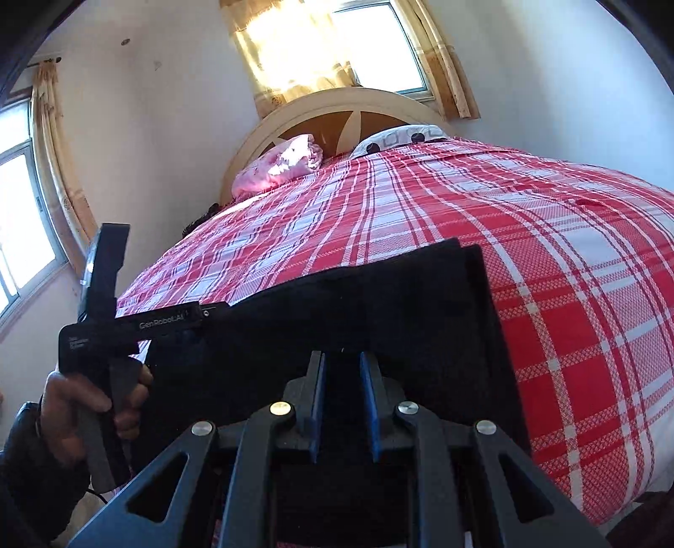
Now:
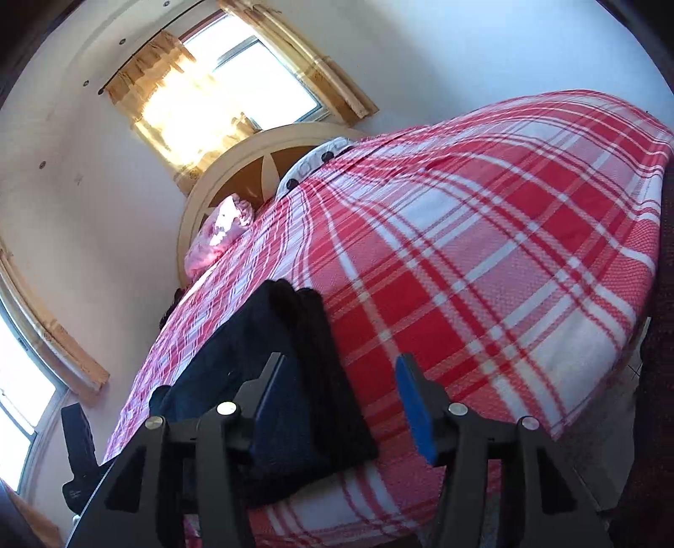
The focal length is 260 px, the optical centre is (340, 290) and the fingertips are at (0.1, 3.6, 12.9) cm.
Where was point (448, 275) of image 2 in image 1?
[612, 325]
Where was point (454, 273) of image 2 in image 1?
[616, 325]
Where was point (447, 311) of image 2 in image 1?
[609, 361]
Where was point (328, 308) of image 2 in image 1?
[494, 302]
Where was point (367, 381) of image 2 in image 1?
[536, 410]
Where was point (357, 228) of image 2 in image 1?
[509, 225]
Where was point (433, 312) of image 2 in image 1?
[599, 358]
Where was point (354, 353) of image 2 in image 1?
[525, 371]
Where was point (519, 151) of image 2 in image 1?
[660, 237]
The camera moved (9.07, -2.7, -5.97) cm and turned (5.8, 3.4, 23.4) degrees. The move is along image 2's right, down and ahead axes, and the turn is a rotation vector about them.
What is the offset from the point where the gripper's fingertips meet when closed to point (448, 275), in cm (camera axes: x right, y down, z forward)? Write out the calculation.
Match in image 1: (612, 325)
Lens distortion: too large to triangulate
Depth ~ 16.3 cm
Right of the camera ~ 7.2 cm
Down from the camera ~ -1.0 cm
Offset = (right, down, depth) - fingertips = (7.2, -1.0, 16.3) - (0.1, 3.6, 12.9) = (7.1, -4.6, 3.4) cm
Would the fingertips close on that exact spot? no
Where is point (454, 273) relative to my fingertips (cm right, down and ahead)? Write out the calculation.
Match in image 1: (616, 325)
Lens distortion: too large to triangulate
Depth ~ 16.1 cm
Right of the camera ~ 7.5 cm
Down from the camera ~ -1.1 cm
Offset = (right, down, depth) - fingertips = (7.5, -1.1, 16.1) - (0.1, 3.6, 12.9) = (7.4, -4.7, 3.2) cm
Would the fingertips close on that exact spot? no
